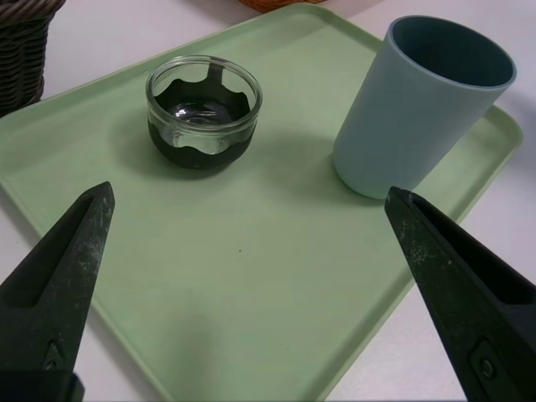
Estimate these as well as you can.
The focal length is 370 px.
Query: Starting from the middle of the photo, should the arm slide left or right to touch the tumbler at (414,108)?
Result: Right.
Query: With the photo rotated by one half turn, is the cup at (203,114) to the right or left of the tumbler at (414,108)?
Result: Right.
